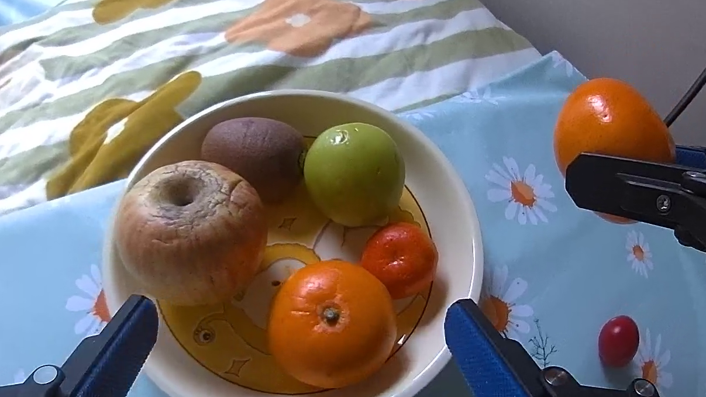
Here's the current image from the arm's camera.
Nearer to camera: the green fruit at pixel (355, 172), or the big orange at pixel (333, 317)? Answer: The closer one is the big orange.
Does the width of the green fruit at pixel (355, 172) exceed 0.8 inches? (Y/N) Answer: Y
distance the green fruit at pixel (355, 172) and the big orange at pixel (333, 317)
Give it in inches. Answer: Around 3 inches.
